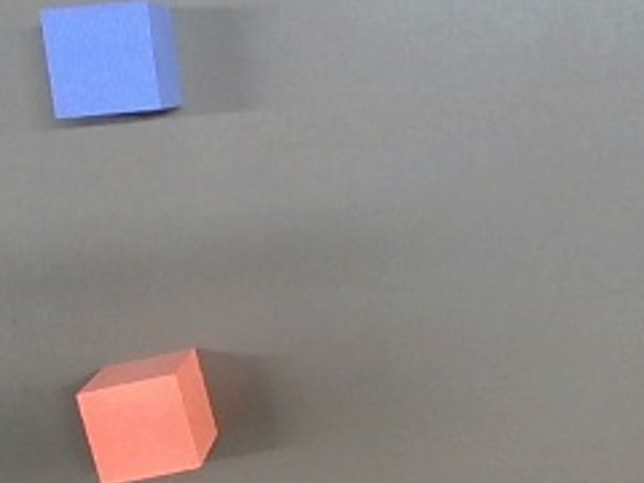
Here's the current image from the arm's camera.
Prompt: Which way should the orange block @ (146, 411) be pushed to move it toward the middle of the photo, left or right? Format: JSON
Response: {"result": "right"}

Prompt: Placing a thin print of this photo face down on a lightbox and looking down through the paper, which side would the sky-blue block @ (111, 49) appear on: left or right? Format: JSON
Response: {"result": "right"}

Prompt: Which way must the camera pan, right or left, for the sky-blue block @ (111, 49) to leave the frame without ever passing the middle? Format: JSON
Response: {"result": "right"}

